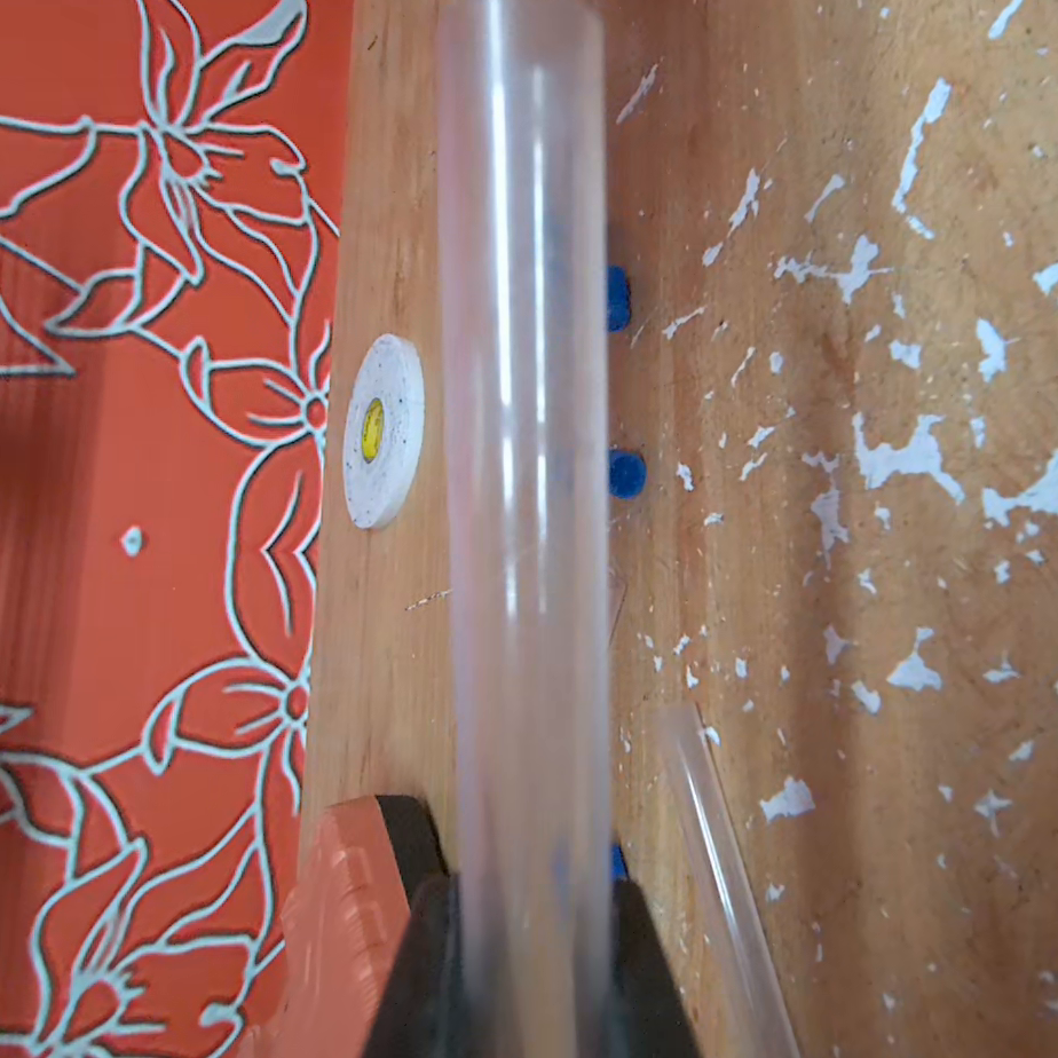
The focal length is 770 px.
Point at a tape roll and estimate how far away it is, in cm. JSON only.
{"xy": [381, 439], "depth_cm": 50.3}
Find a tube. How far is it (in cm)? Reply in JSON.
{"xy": [717, 863], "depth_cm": 23.5}
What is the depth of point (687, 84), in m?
0.287
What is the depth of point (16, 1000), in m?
0.518
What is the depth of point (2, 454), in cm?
55.9
